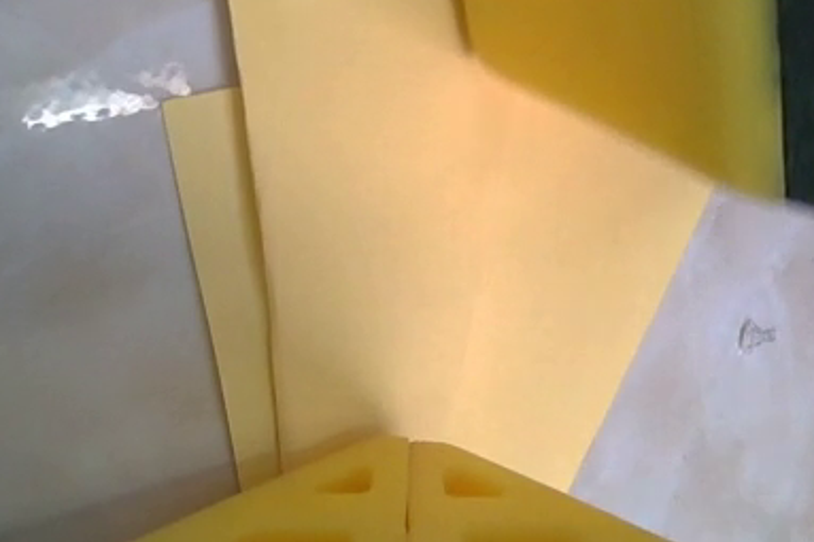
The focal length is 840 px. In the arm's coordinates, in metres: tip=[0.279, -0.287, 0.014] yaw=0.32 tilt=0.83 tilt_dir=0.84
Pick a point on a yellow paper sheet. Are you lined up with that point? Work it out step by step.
Yellow paper sheet: at (475, 247)
Going straight down, the gripper lands at: (388, 474)
Error right in the image ≈ 0.013 m
Error up in the image ≈ 0.025 m
Image right, in the arm's axes = (cos(yaw), sin(yaw)) = (cos(0.32), sin(0.32)) = (0.949, 0.315)
Image up, in the arm's axes = (-sin(yaw), cos(yaw)) = (-0.315, 0.949)
Move = error right * image right + error up * image up = 0.013 * (0.949, 0.315) + 0.025 * (-0.315, 0.949) = (0.004, 0.028) m
Target = tip + move = (0.279, -0.287) + (0.004, 0.028) = (0.283, -0.259) m
Distance to move = sqrt(0.004^2 + 0.028^2) = 0.028 m
Lined up (within 0.02 m)? 0.028 >= 0.02, so no
